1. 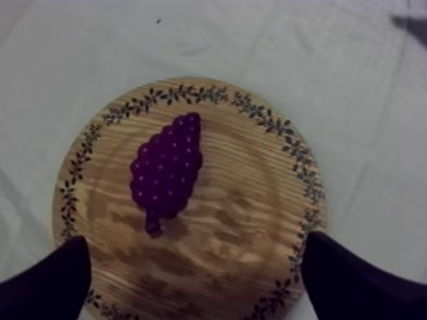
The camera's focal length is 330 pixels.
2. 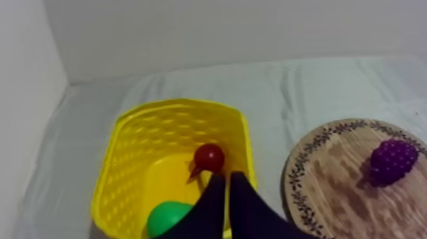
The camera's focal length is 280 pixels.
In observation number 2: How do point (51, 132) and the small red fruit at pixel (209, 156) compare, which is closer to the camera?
The small red fruit at pixel (209, 156)
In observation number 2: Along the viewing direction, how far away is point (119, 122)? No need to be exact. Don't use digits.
Three hundred ninety-four millimetres
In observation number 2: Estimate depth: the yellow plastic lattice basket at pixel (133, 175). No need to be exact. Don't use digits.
Four hundred two millimetres
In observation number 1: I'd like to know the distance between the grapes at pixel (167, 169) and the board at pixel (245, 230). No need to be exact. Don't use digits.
One hundred eleven millimetres
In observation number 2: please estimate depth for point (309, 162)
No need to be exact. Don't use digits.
Four hundred twenty-four millimetres
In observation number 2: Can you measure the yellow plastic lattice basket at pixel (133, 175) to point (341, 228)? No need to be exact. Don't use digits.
Three hundred seven millimetres
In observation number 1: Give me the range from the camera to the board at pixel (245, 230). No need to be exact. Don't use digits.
Three hundred fifty-eight millimetres
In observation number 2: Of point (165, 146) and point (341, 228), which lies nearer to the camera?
Point (341, 228)
